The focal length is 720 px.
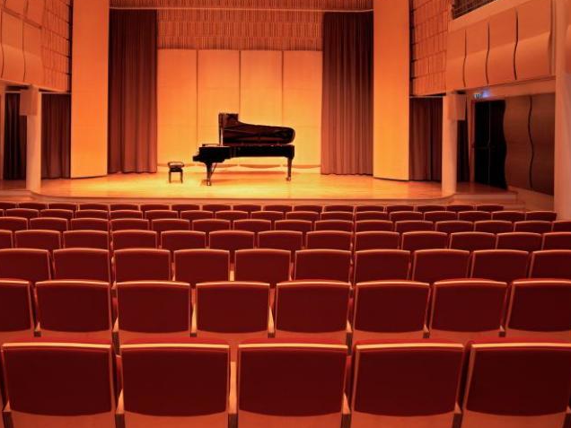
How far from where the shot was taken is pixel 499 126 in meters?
18.0

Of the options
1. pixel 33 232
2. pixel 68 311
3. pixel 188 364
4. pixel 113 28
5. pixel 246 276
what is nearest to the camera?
pixel 188 364

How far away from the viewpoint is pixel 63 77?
17.5 m

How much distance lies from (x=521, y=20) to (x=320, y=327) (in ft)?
32.0

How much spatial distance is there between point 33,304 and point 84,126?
15.1 meters

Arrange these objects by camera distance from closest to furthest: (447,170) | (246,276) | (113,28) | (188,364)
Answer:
(188,364) < (246,276) < (447,170) < (113,28)

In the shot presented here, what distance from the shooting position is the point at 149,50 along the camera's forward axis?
20658 mm

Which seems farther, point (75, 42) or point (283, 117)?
point (283, 117)

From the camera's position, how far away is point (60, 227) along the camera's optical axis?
8040 mm

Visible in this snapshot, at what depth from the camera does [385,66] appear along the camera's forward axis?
19.2 metres

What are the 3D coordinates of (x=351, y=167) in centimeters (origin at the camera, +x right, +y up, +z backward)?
(194, 138, -2153)

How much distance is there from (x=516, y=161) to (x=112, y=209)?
30.6 feet

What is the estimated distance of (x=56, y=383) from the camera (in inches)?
113

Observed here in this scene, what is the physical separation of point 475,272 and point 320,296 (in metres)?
1.87

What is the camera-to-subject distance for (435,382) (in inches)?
116

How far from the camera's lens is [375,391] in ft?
9.73

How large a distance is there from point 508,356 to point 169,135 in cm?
1916

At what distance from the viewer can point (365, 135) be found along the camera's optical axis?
21.4 meters

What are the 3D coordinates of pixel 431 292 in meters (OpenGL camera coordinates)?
(1.01, -0.54, -5.09)

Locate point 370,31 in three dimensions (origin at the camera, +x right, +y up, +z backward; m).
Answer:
(2.43, 5.25, -20.99)

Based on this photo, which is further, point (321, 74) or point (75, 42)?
point (321, 74)

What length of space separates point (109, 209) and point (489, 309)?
271 inches

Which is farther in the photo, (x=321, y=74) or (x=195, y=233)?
(x=321, y=74)
